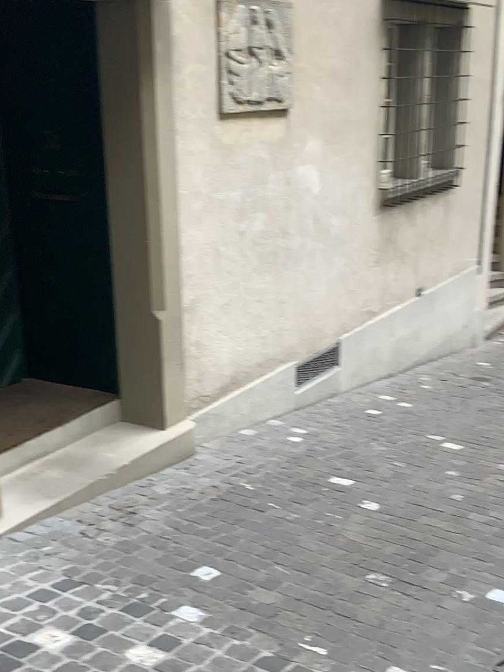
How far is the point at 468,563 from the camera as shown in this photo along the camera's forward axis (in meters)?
3.95

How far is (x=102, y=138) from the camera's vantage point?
4.88 metres

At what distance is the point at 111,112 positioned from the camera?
4792 millimetres

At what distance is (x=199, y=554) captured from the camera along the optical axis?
383cm

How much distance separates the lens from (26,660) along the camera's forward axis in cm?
287

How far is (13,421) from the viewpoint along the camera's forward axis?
190 inches

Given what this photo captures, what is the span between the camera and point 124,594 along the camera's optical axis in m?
3.41

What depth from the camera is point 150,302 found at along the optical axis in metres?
4.86

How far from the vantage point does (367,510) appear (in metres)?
4.47

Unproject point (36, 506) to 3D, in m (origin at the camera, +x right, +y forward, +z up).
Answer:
(-0.95, 4.10, -0.75)

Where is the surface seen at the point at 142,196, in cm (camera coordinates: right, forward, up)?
(-55, 474, 69)
